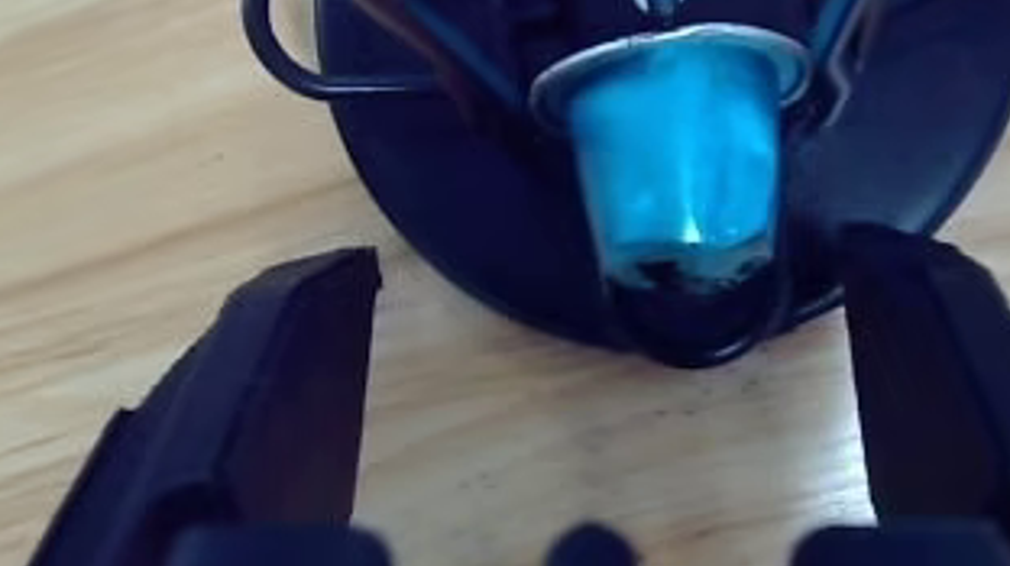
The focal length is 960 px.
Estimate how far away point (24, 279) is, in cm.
16.9
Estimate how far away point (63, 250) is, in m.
0.17
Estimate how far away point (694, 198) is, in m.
0.11
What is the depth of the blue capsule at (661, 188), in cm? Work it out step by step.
True size: about 3.0 cm
Edge pixels: (656, 290), (671, 31)
Size in the image = sqrt((671 - 656)^2 + (290 - 31)^2) = 259 px
Distance from the camera = focal length * true size / size in the image = 960 * 3.0 / 259 = 11.1 cm
